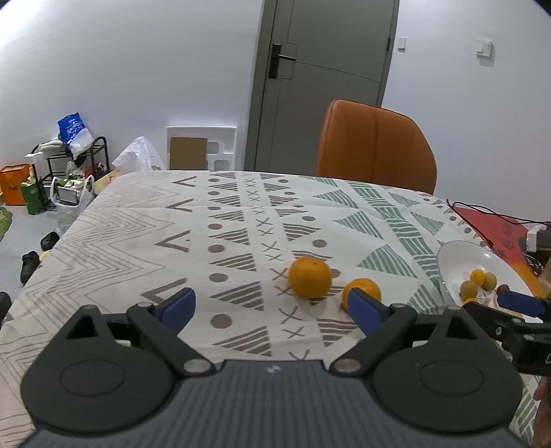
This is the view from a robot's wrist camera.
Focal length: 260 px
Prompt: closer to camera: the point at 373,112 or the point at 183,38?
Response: the point at 373,112

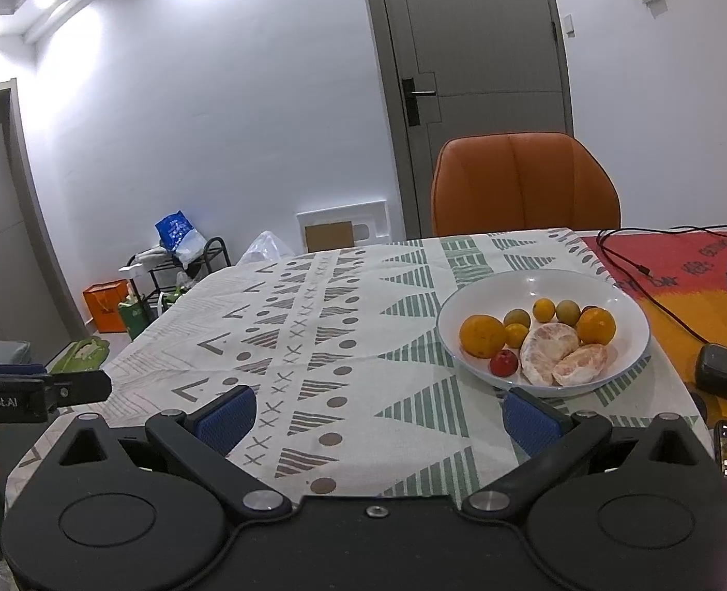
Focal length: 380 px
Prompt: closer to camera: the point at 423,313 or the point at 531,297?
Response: the point at 531,297

